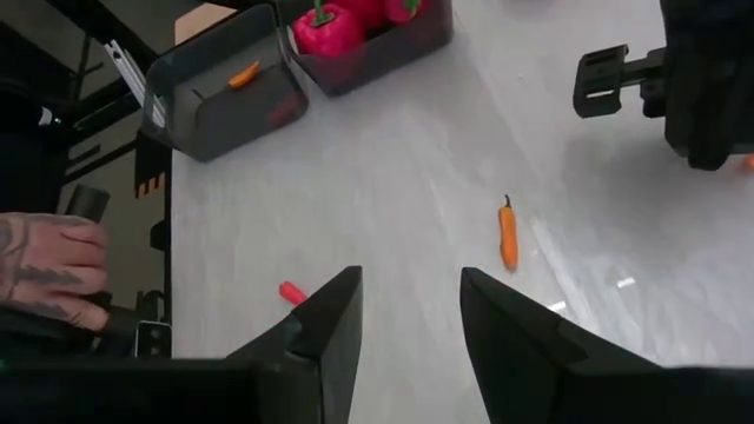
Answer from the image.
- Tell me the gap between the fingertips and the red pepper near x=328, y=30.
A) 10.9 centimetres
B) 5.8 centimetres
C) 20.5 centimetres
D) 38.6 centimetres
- D
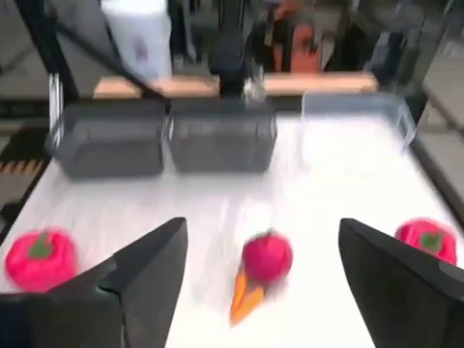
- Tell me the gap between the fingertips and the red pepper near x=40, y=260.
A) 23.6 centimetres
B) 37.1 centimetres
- B
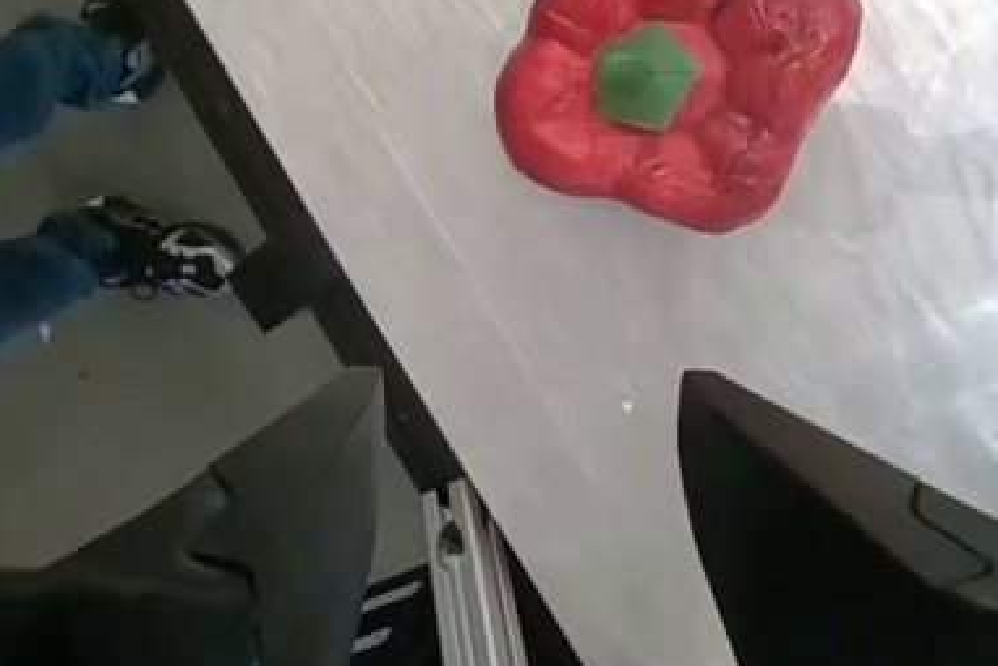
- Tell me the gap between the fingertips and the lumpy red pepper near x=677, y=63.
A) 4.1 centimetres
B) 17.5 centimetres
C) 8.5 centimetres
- C
